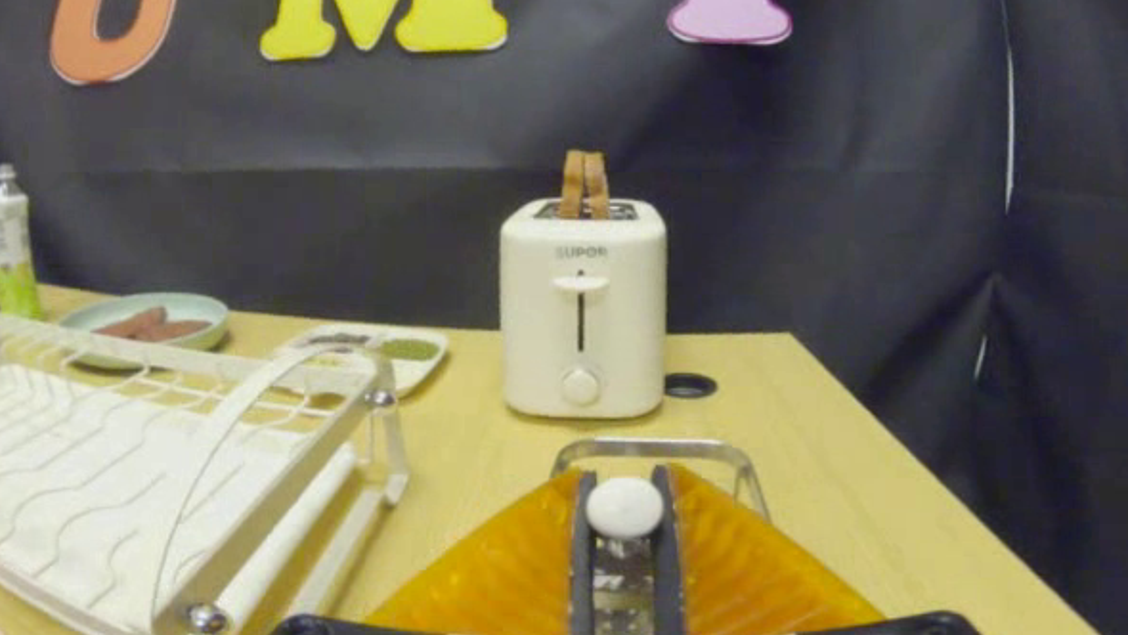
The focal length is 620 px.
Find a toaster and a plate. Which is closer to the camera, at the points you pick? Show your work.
Toaster: pixel (580, 262), depth ≈ 41.5 cm
Plate: pixel (190, 306), depth ≈ 62.5 cm
Comparison: 41.5 < 62.5
Closer to the camera: toaster
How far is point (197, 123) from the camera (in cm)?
69.1
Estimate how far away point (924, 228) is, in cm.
78.2
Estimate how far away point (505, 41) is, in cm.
72.3
